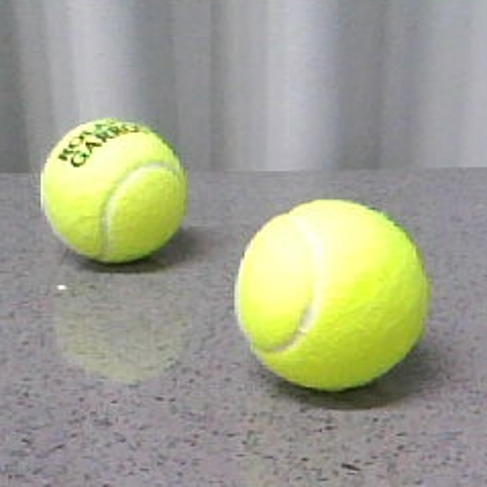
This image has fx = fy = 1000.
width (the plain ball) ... 0.066 meters.
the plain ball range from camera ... 0.322 meters.
